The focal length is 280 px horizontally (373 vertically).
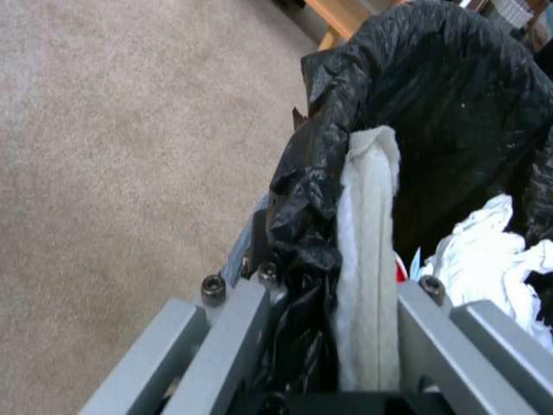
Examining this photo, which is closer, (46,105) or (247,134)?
(46,105)

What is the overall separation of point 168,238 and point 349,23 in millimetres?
765

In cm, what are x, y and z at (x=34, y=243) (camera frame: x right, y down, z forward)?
(-34.7, 4.1, 40.5)

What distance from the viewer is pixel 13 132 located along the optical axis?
1.497 feet

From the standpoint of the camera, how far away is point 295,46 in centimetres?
100.4

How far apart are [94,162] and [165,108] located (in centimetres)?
17.9

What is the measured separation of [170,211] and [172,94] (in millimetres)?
238

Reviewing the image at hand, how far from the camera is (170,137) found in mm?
592

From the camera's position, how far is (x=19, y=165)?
44.0 centimetres

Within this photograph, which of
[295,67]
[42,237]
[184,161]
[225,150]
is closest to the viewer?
[42,237]

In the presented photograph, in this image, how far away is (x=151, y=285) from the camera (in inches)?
17.84

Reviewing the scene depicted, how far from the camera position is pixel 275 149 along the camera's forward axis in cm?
72.5

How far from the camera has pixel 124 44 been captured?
644 millimetres

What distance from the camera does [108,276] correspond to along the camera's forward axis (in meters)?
0.430

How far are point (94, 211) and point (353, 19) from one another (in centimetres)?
86.8

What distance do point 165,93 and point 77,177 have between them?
0.243 m

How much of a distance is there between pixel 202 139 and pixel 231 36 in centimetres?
35.1

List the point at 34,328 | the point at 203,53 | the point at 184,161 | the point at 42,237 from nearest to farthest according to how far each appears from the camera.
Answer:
the point at 34,328
the point at 42,237
the point at 184,161
the point at 203,53

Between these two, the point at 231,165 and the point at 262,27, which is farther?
the point at 262,27

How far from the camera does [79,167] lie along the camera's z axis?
48.0 centimetres

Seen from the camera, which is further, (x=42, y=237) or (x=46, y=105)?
(x=46, y=105)

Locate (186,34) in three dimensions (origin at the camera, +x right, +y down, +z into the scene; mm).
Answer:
(-238, -345, 760)

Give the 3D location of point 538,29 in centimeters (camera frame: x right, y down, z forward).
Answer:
(264.7, -133.2, 284.2)
